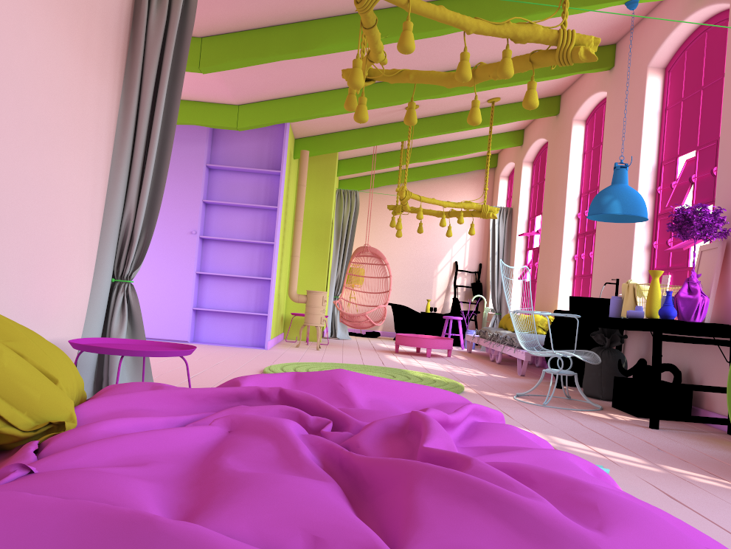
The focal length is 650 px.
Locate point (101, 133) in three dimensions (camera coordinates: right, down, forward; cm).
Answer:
(-151, -80, 375)

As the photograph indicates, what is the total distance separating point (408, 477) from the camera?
1.28 metres

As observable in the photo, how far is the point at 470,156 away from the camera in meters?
13.9

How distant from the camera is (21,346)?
2.03 metres

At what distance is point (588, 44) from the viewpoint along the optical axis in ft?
12.8

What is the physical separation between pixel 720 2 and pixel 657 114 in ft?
4.86

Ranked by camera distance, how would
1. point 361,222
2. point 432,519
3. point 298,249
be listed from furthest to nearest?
point 361,222, point 298,249, point 432,519

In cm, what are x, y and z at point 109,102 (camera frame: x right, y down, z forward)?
(-149, -100, 383)

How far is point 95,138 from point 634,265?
5518mm

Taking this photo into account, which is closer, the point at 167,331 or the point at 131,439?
the point at 131,439

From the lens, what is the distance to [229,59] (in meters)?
5.78

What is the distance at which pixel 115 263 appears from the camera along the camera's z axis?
3.98 meters

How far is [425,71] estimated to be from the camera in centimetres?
474

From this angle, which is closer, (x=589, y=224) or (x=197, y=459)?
(x=197, y=459)

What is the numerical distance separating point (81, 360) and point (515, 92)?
7509mm

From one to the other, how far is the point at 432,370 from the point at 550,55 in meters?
4.45

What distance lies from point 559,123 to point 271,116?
4.60 meters

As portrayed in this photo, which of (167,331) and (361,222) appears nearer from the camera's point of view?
(167,331)

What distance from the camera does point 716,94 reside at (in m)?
6.02

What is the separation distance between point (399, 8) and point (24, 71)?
3.78 m

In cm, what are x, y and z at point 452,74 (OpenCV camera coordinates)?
(62, -141, 466)

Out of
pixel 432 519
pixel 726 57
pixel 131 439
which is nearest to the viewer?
pixel 432 519

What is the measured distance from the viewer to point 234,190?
880 cm
